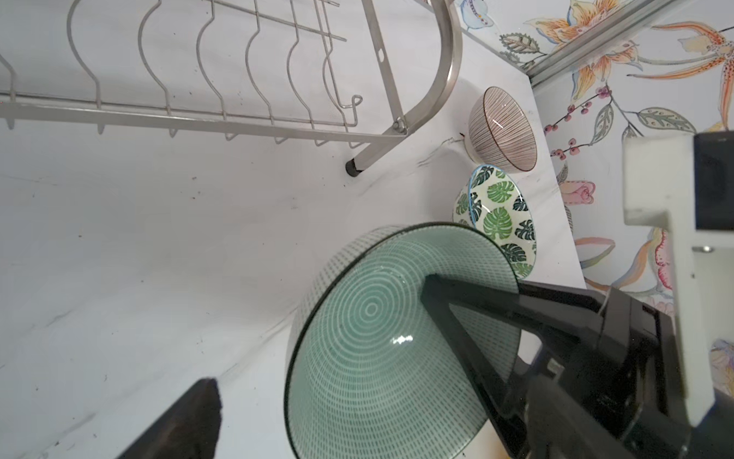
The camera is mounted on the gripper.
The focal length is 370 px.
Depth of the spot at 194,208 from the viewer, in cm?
~26.3 centimeters.
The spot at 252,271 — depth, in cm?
~27.8 centimeters.
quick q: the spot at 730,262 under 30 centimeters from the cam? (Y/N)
Y.
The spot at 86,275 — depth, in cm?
~21.9 centimeters.
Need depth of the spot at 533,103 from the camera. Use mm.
~688 millimeters.
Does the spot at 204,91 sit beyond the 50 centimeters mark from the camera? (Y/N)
N.
